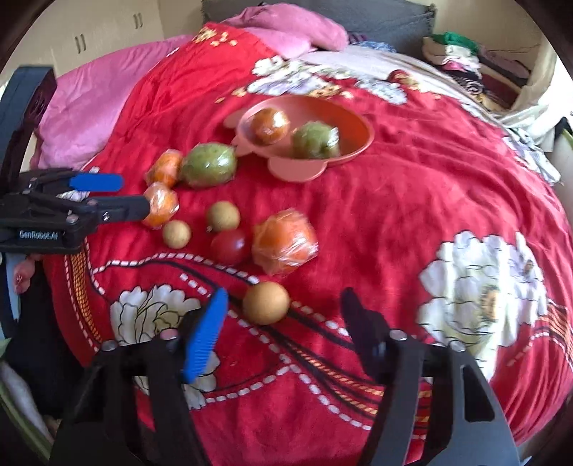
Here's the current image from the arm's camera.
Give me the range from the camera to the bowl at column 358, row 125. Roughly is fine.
Approx. 215 mm
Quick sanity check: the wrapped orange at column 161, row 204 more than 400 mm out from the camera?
No
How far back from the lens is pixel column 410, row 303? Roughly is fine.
Approx. 116 mm
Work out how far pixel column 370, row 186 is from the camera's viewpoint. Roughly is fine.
Approx. 168 mm
